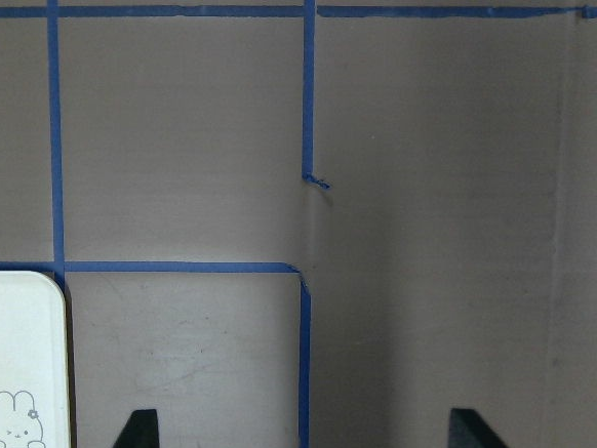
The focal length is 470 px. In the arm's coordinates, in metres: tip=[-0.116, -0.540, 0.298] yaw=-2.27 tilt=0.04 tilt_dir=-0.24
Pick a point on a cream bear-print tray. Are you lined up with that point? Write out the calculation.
Cream bear-print tray: pixel (3, 325)
Where the gripper would land: (290, 285)
Gap right in the picture ≈ -0.282 m
Gap up in the picture ≈ -0.037 m
Picture right, in the arm's axes = (cos(yaw), sin(yaw)) = (cos(-2.27), sin(-2.27)) = (-0.644, -0.765)
Picture up, in the arm's axes = (-sin(yaw), cos(yaw)) = (0.765, -0.644)
Move = gap right · picture right + gap up · picture up = -0.282 · (-0.644, -0.765) + (-0.037) · (0.765, -0.644) = (0.153, 0.240) m
Target = tip + move = (-0.116, -0.540) + (0.153, 0.240) = (0.037, -0.300) m
Length of the move = √(0.153² + 0.240²) = 0.285 m
Lined up (within 0.02 m)? 0.285 ≥ 0.02, so no
